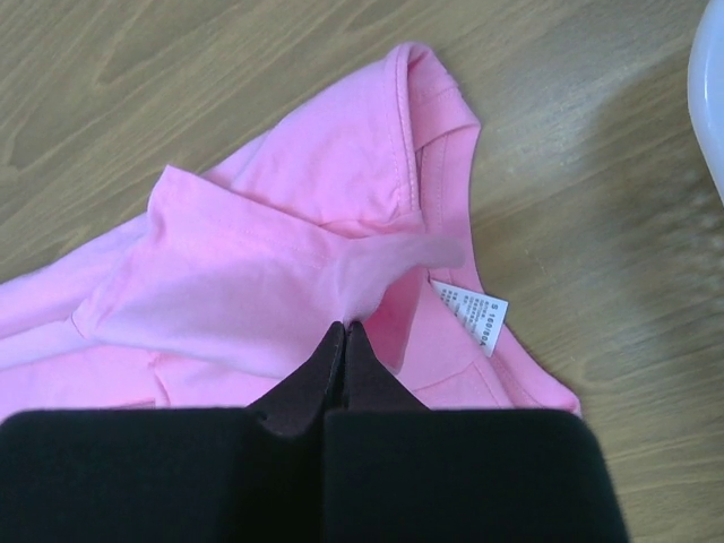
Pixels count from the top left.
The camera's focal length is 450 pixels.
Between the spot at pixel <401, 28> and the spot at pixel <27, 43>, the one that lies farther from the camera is the spot at pixel <27, 43>.
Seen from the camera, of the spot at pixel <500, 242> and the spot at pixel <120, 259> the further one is the spot at pixel <120, 259>.
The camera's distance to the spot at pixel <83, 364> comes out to 32.2 cm.
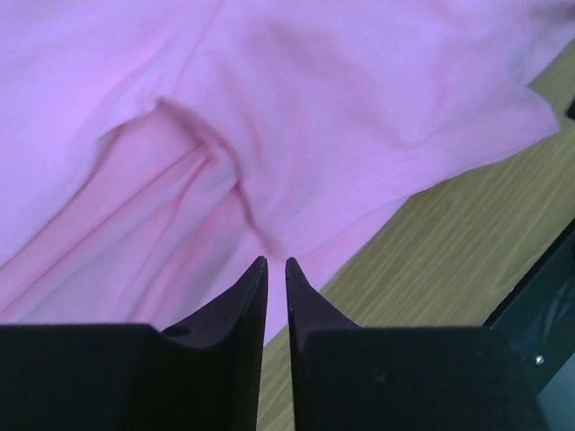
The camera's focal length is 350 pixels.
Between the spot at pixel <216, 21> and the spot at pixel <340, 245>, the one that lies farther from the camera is the spot at pixel <340, 245>.
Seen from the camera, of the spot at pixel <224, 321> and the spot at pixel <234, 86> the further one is the spot at pixel <234, 86>.
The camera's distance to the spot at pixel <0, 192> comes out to 13.8 cm.
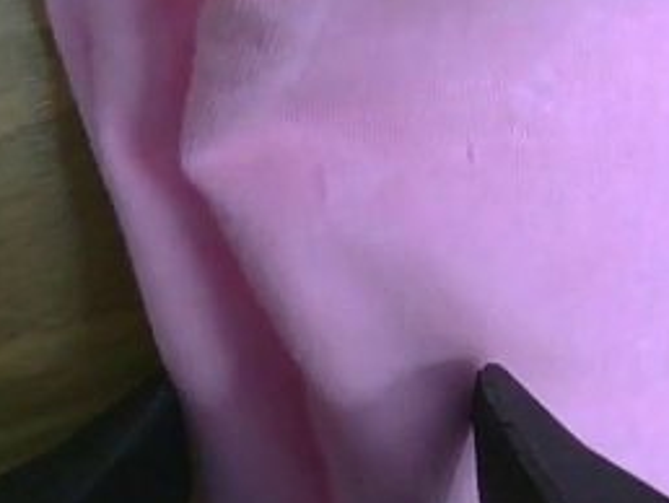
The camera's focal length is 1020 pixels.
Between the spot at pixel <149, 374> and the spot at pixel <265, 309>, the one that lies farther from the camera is the spot at pixel <149, 374>.
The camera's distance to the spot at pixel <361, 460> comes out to 13.4 cm.
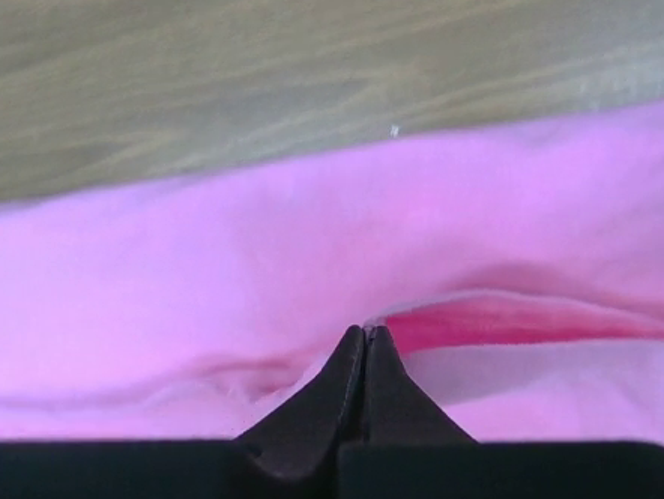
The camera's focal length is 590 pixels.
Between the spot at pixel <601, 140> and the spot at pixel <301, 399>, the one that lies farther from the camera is the spot at pixel <601, 140>.
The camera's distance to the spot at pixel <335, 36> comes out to 21.7 cm.
